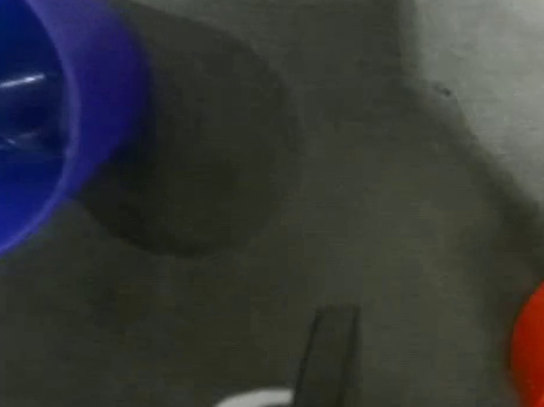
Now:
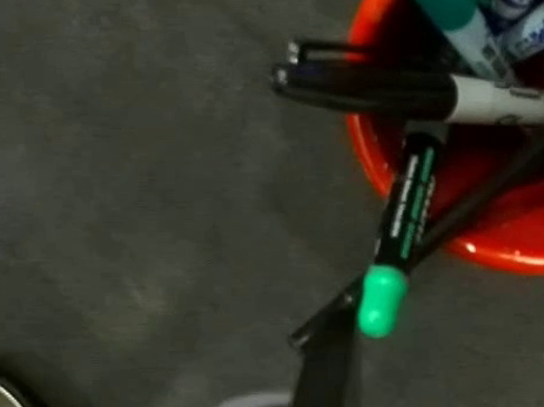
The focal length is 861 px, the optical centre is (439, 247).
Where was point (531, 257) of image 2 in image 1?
out of view
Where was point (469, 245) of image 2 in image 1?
out of view
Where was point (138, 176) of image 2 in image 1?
out of view
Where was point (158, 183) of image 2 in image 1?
out of view
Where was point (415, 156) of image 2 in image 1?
out of view
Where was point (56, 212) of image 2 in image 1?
out of view
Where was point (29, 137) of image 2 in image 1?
out of view
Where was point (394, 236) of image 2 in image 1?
out of view
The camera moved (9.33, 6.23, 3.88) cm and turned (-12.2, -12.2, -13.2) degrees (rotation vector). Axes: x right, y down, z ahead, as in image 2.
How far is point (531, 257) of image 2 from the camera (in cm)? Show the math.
In image 1: out of view, so can't triangulate
Depth by eye ≈ 21.7 cm
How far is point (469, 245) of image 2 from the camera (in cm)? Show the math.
In image 1: out of view, so can't triangulate
Depth by eye ≈ 22.2 cm
